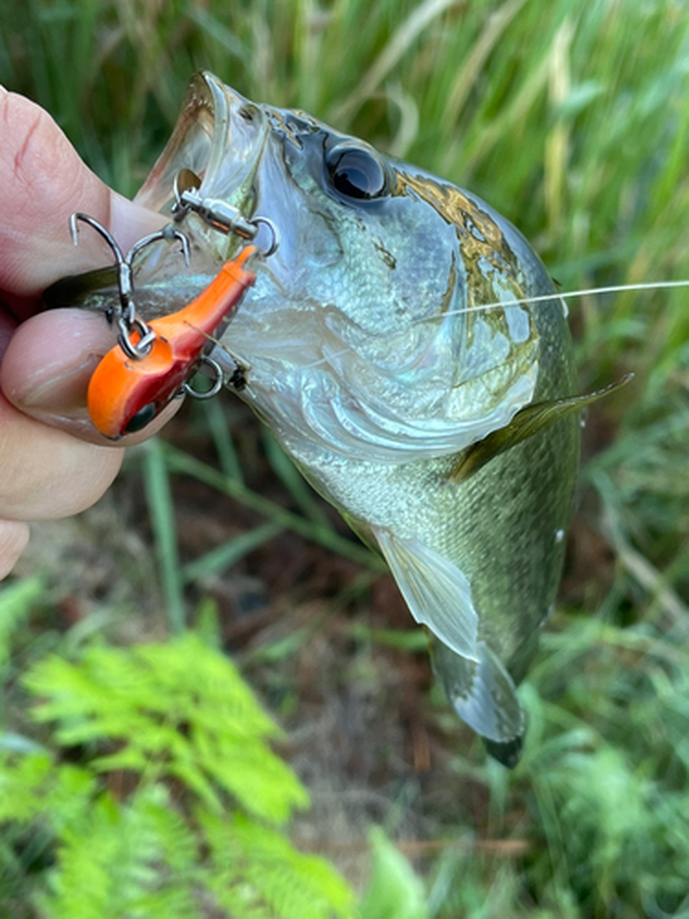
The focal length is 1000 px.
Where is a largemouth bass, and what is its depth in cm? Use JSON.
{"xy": [394, 372], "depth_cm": 16.4}
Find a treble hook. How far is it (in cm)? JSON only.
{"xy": [129, 280], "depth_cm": 14.4}
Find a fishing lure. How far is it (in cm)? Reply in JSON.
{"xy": [173, 335], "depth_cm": 14.0}
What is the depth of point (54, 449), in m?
0.180
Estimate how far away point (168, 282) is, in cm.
15.0
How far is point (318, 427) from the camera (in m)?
0.165
